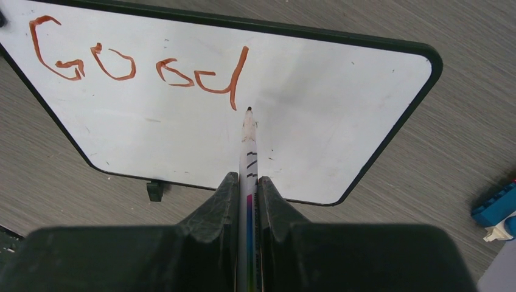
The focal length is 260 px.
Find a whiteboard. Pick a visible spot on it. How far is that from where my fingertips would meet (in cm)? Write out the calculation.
Where the fingertips would meet: pixel (249, 181), depth ~ 14.9 cm
Whiteboard: pixel (135, 77), depth ~ 19.2 cm
Forward = object depth - fingertip depth = 19.2 - 14.9 = 4.3 cm
Right of the fingertips ~ -8.5 cm
Down from the fingertips ~ -7.1 cm
Total distance = sqrt(forward**2 + right**2 + down**2) = sqrt(4.3**2 + (-8.5)**2 + (-7.1)**2) = 11.9 cm
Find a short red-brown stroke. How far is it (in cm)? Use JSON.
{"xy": [42, 19], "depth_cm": 16.3}
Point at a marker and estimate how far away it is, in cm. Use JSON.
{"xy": [247, 272], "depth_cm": 9.3}
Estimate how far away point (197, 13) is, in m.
0.15
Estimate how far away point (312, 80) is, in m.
0.17
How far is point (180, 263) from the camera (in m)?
0.04
